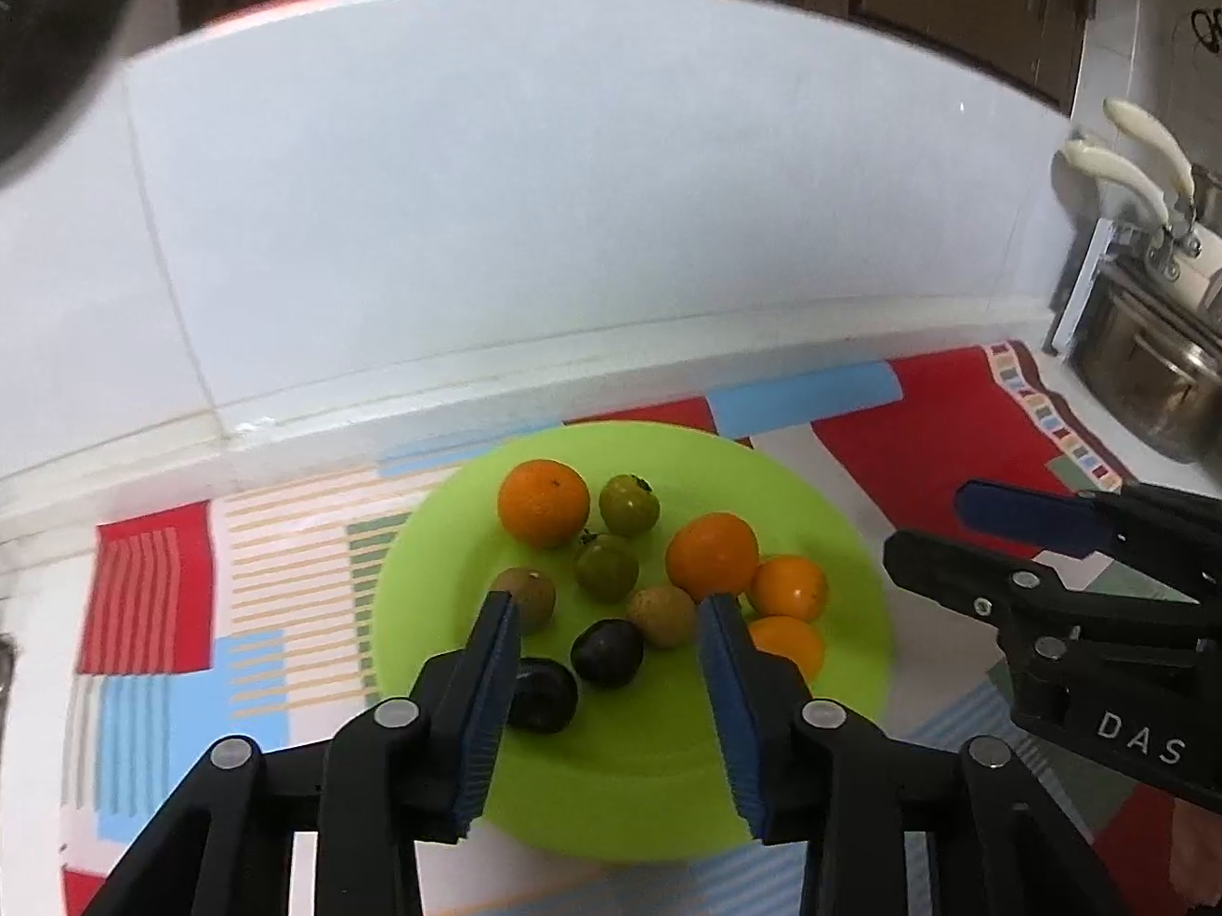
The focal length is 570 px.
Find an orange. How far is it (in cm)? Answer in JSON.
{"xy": [541, 496], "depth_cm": 24.4}
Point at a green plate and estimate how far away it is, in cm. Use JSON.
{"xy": [628, 785], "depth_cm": 17.6}
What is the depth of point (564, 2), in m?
0.183
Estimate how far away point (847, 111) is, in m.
0.257
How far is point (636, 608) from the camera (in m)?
0.219
